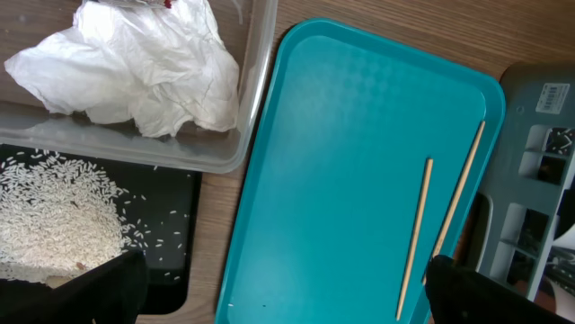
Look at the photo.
**Compute the depth of point (175, 199) in camera coordinates. Measure in centimeters. Reply in plain English.**
From the lens, point (175, 199) is about 32.8 centimeters away.

**How much deeper does point (136, 204) sit in the image than point (118, 49)? Measure in centimeters. Reply in plain English.**
Relative to point (118, 49), point (136, 204) is further back by 5.2 centimeters.

**what is distance of point (486, 170) to the camera
Measure in centimeters. Reply in plain English.**
The depth of point (486, 170) is 38.8 centimeters.

**Is point (521, 131) in front of point (44, 44), as seen from the camera? (yes/no)**
No.

